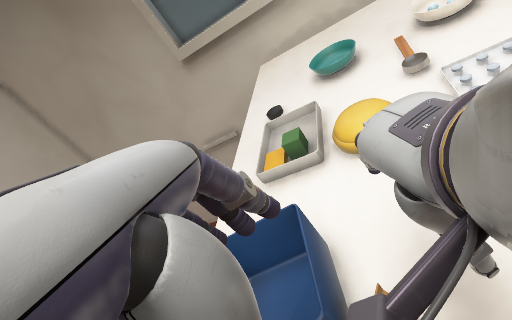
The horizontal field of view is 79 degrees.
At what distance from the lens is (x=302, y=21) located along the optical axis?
1.36m

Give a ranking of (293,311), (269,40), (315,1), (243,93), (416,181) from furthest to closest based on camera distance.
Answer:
(243,93) → (269,40) → (315,1) → (293,311) → (416,181)

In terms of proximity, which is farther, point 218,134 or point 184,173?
point 218,134

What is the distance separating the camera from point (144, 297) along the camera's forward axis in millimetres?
76

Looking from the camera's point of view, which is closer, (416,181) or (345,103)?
(416,181)

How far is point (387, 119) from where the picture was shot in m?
0.22

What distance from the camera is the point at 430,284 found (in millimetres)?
121

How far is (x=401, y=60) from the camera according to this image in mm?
787

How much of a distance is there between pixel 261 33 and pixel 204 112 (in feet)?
1.78

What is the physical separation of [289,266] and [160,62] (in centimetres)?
136.4

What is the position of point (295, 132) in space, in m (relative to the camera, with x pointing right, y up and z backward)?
(0.091, 0.063, -0.717)

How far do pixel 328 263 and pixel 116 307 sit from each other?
0.42 meters

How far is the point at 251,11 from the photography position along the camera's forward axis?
1.30 metres

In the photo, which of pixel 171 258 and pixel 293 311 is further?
pixel 293 311

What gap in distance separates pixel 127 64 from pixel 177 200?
1.71 m

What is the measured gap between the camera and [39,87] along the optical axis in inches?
69.67

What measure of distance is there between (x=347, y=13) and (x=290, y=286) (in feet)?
3.99

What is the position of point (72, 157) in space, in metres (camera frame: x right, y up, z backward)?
(-1.184, 0.016, -2.004)

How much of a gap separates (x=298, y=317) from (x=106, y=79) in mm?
1648

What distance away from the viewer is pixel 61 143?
6.476ft

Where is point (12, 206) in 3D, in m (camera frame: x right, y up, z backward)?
(-0.048, -0.009, -0.061)

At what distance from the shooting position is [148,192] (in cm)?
8.7

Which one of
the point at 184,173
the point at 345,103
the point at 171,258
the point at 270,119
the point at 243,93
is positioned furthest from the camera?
the point at 243,93
